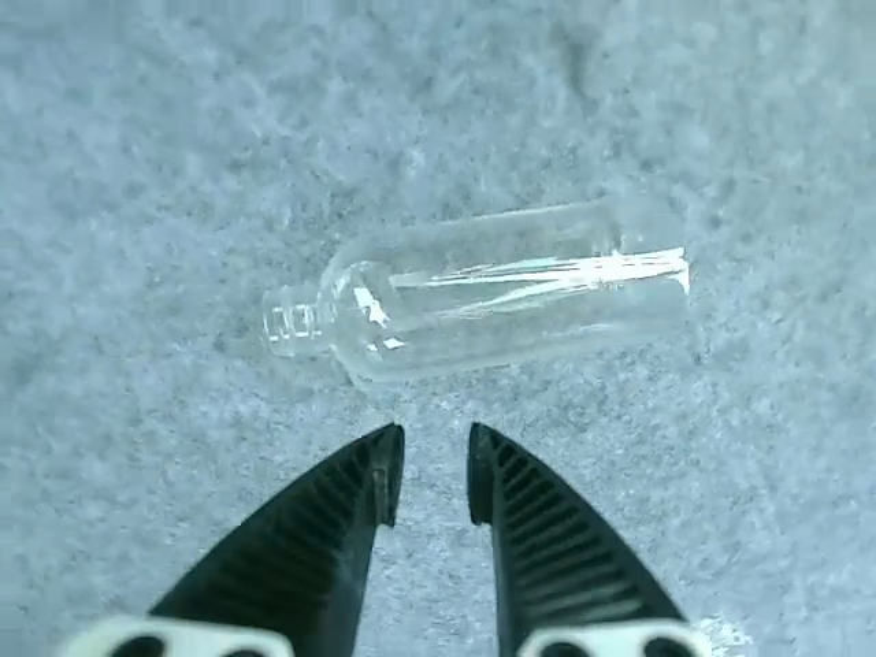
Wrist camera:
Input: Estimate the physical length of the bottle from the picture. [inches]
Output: 5.3
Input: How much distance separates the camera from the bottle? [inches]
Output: 7.6
